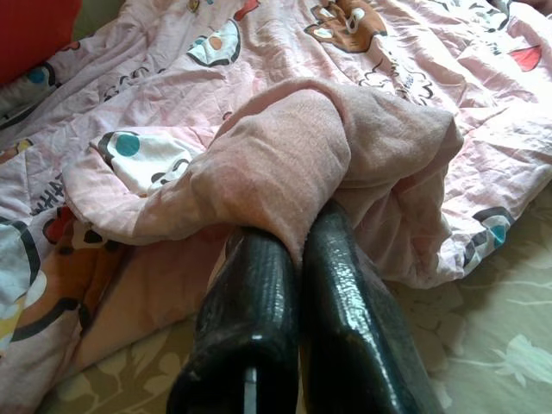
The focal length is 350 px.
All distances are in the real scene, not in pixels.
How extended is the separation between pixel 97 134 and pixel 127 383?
332 mm

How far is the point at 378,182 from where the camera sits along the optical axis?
0.11 metres

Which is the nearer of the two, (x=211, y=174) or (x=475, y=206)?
(x=211, y=174)

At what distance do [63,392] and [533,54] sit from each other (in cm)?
85.2

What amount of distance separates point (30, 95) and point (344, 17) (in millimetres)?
631

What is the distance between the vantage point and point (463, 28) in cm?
69.5

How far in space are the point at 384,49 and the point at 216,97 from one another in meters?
0.33

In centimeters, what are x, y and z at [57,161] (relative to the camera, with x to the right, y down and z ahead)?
(-28.4, -5.6, 45.5)

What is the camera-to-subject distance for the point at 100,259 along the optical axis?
0.35 m

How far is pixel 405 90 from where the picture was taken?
0.56m

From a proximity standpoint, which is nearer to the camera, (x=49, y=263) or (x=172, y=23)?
(x=49, y=263)

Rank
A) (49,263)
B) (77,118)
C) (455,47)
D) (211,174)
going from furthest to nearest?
(455,47)
(77,118)
(49,263)
(211,174)

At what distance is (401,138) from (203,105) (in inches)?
19.32

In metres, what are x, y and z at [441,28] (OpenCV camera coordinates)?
(0.345, -0.360, 0.698)

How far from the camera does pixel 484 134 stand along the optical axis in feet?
1.38

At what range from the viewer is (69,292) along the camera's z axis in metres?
0.32

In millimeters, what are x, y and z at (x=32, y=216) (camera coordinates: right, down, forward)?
(-289, 15, 414)

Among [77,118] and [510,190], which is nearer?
[510,190]

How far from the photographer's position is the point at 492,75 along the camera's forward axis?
586mm

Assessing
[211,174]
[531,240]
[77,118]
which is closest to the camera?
[211,174]

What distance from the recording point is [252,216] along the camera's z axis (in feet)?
0.22

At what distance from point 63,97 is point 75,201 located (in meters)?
0.35

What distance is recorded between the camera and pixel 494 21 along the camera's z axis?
2.325 ft
